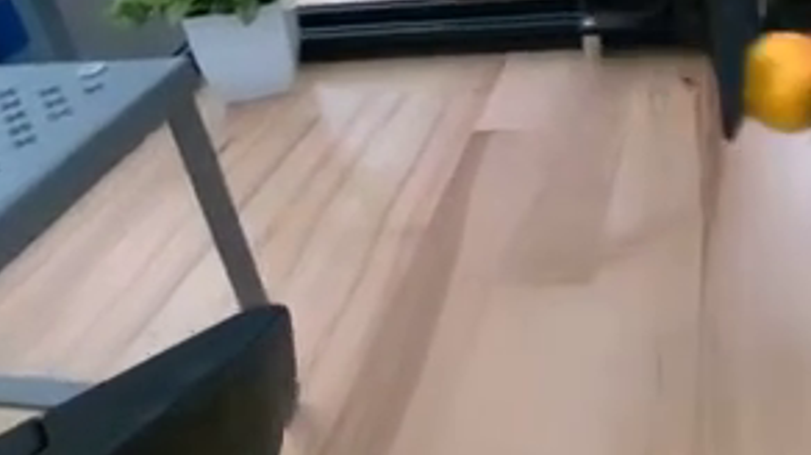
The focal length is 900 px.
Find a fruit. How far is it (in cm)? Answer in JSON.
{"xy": [792, 54], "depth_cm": 27.2}
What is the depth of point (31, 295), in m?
0.467
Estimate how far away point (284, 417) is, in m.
0.106
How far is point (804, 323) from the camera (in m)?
0.371
